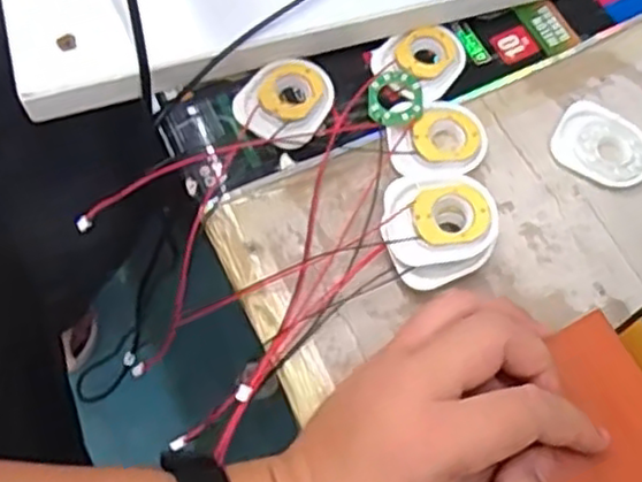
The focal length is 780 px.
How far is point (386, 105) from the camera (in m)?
0.460
